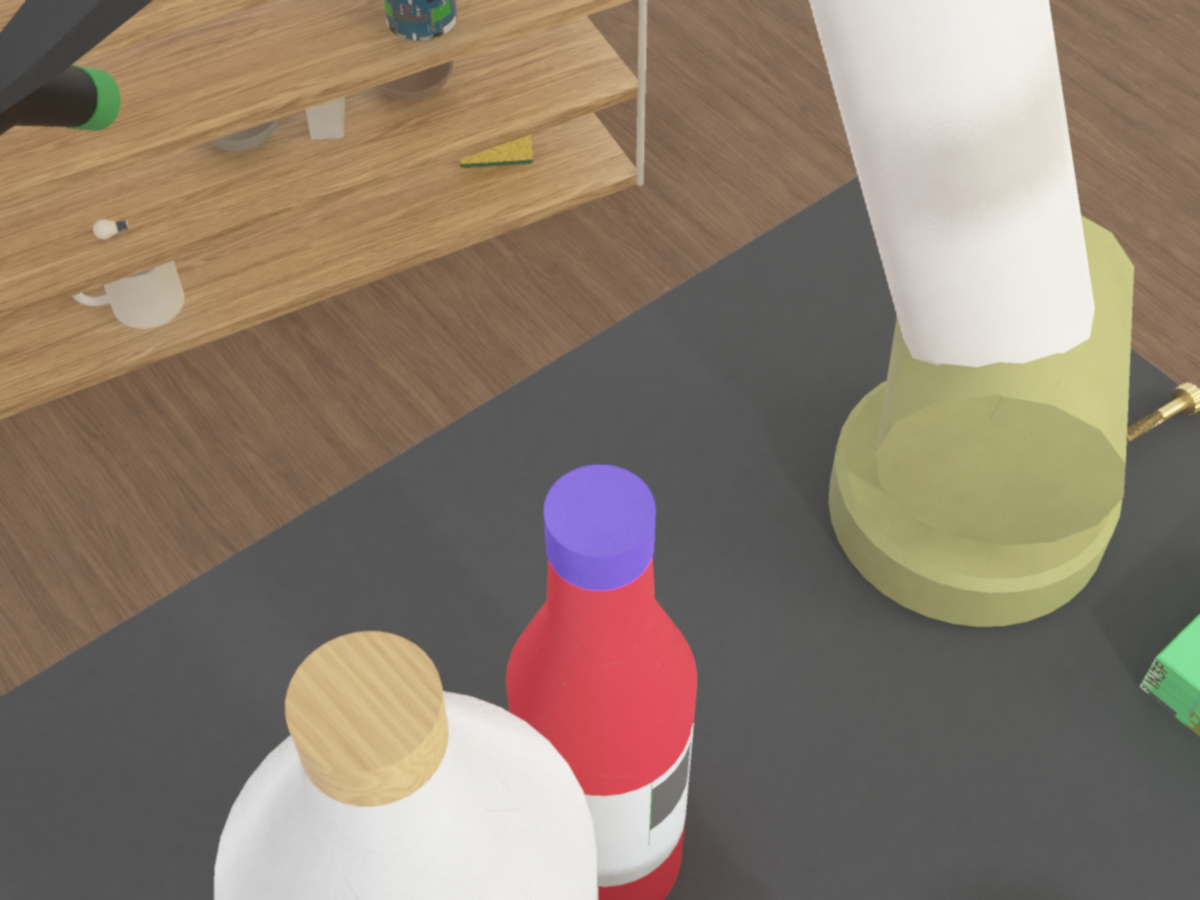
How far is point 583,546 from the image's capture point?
422 mm

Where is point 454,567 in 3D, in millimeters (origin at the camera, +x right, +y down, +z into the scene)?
(-63, 51, 691)

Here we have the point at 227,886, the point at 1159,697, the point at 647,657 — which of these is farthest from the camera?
the point at 1159,697

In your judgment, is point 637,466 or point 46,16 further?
point 637,466

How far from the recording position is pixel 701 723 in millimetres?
646

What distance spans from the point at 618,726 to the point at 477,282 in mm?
1392

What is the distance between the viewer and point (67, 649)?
1550 millimetres

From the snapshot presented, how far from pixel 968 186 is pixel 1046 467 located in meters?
0.128

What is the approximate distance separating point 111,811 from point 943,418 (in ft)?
1.161

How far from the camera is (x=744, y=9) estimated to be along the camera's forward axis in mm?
2125

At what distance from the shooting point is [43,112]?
0.725 metres

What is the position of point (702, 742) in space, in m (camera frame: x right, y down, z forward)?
(0.041, 0.117, 0.641)

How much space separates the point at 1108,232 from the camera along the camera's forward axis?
62.5 cm

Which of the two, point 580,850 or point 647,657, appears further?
point 647,657

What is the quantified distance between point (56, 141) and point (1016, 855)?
1.256 metres

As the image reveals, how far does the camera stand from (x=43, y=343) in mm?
1762

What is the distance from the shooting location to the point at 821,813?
0.623 m
